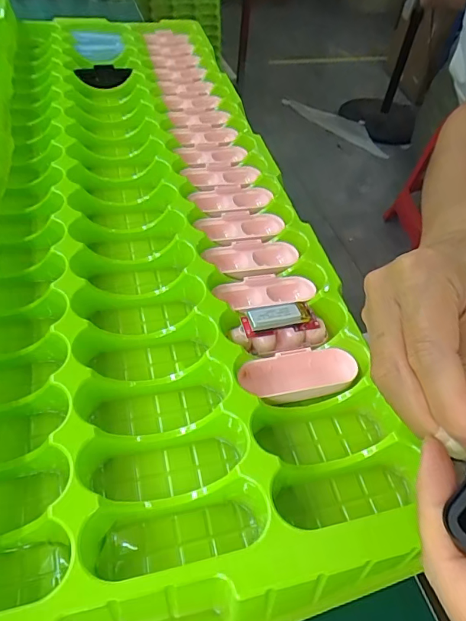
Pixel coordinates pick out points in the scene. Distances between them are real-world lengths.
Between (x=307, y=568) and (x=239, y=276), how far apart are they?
165 millimetres

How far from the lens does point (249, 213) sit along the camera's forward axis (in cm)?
31.6

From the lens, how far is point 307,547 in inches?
6.68

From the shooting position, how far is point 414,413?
0.588 feet

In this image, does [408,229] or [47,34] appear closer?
[47,34]

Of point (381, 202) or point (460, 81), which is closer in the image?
point (460, 81)

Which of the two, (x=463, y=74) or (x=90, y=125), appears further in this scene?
(x=463, y=74)

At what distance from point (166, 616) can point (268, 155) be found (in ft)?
0.973

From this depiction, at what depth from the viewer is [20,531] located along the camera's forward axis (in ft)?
0.587

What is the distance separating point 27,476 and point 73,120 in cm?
27.6

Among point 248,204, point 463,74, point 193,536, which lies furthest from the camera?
point 463,74

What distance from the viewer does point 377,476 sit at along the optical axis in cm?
21.5

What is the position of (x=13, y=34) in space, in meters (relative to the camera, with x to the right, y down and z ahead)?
(-0.214, -0.270, 0.443)

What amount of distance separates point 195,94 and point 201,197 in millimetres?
145

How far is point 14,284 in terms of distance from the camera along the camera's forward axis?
27.4 cm

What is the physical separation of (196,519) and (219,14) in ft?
4.204

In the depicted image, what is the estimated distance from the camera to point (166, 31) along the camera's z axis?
1.538 ft

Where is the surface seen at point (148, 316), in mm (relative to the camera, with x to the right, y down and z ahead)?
(-52, 4, 277)

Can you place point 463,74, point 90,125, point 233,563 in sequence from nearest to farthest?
point 233,563 → point 90,125 → point 463,74

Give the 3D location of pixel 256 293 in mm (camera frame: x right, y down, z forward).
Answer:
(15, -11, 275)

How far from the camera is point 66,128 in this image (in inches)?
13.54

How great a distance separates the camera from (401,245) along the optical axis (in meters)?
1.422

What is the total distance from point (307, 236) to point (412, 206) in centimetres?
125.1
